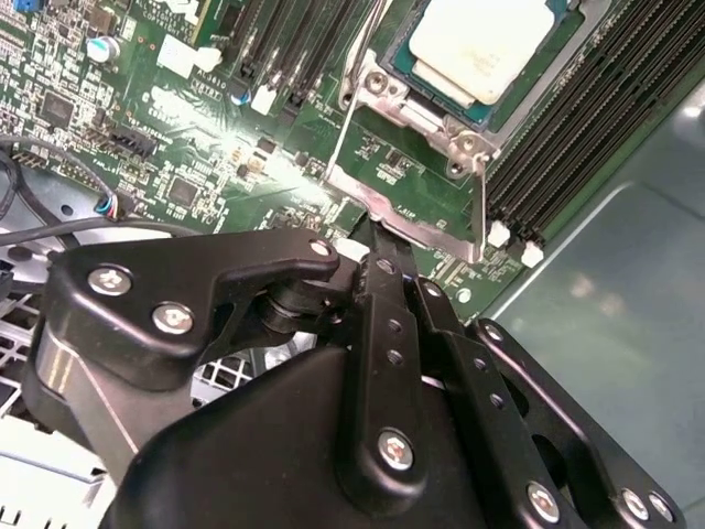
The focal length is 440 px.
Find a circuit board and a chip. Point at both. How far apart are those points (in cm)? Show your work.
Circuit board: at (214, 165), depth ≈ 19.3 cm
Chip: at (57, 110), depth ≈ 18.0 cm
Difference in the image plane ≈ 6.5 cm
Depth difference = 19.3 − 18.0 = 1.3 cm
Total distance = √(difference in the image plane² + depth difference²) = √(6.5² + 1.3²) = 6.6 cm
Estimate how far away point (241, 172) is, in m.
0.19
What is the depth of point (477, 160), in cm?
18.9
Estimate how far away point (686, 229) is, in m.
0.15
